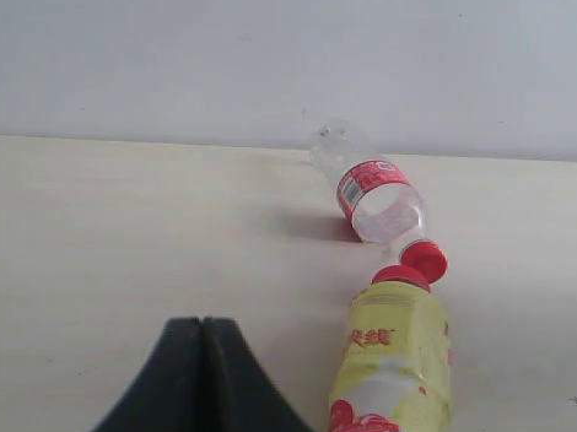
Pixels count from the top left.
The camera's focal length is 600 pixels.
1. Determine the vertical component, in the gripper camera image, of the bottle @ (389,401)'s offset from the gripper's pointing line. (in inches) Return JSON. Positive means down.
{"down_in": 5.0}
2. How far does the hand need to go straight ahead to be even with the bottle @ (389,401) in inches? Return JSON.
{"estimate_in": 5.8}
3. Checking alignment with the bottle @ (389,401): does the arm go left or right? Return JSON.
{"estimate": "right"}
